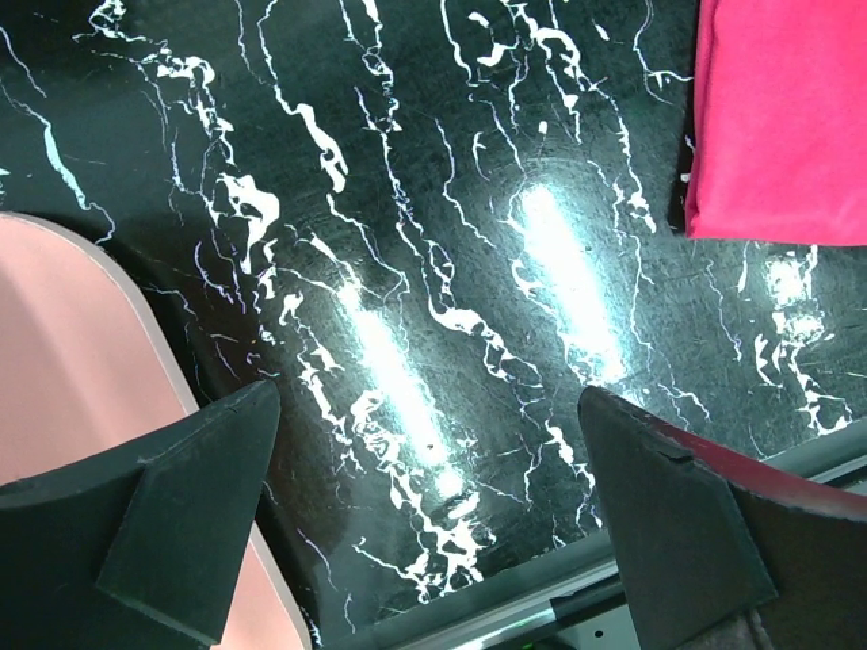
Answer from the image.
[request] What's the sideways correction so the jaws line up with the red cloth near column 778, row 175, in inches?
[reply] 7.5 inches right or so.
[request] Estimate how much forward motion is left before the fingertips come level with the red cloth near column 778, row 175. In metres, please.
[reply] 0.171 metres more.
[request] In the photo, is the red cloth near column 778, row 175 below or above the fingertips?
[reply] The red cloth near column 778, row 175 appears above the fingertips in the photo.
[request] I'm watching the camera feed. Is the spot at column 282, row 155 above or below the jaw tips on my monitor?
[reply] In the camera image, the spot at column 282, row 155 is above the jaw tips.
